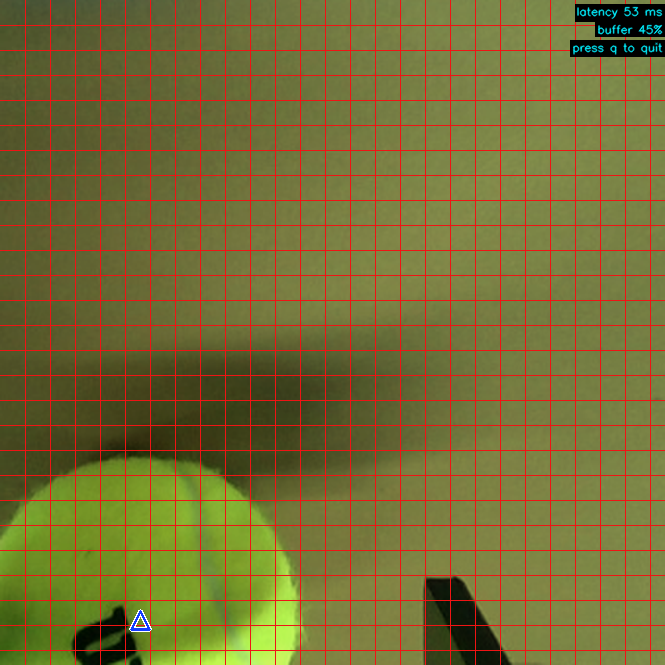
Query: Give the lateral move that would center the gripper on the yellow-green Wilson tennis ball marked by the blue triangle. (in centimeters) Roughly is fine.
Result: left 1
